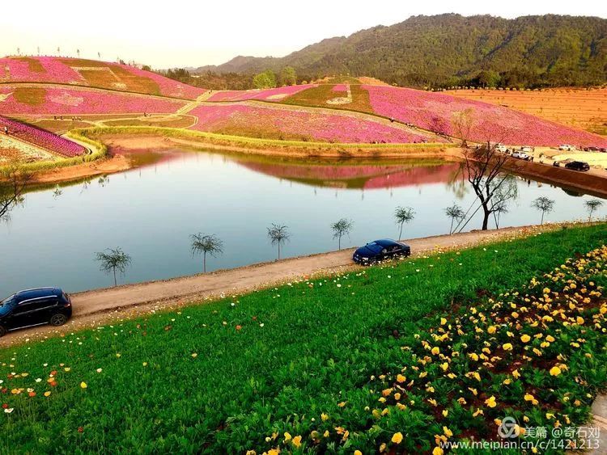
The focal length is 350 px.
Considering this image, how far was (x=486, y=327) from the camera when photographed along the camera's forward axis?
9.09 meters

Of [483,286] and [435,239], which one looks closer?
[483,286]

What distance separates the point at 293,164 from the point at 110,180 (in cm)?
3316

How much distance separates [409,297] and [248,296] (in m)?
8.91

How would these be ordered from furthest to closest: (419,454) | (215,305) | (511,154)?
(511,154)
(215,305)
(419,454)

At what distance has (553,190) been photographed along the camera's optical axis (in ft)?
191

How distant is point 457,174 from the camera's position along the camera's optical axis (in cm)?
6694

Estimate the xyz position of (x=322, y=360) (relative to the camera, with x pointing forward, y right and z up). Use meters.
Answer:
(9.12, 0.49, -3.47)

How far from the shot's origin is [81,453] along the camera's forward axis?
662cm

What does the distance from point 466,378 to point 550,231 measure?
21.7 metres

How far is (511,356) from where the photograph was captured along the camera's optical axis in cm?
779

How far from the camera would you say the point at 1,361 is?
13.1 metres

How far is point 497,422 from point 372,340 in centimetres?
415

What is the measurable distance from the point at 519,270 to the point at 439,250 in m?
11.5

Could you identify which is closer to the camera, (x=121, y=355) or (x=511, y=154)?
(x=121, y=355)

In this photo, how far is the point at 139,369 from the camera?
33.5ft

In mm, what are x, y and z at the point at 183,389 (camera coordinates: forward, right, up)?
(8734, -2994, -4033)

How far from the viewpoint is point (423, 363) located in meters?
7.86

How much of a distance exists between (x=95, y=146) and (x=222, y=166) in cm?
2869

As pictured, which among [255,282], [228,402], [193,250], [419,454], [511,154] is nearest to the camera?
[419,454]

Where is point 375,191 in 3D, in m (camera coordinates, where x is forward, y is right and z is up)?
(53.84, 11.13, 5.47)

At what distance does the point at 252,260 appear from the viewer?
30.8 metres
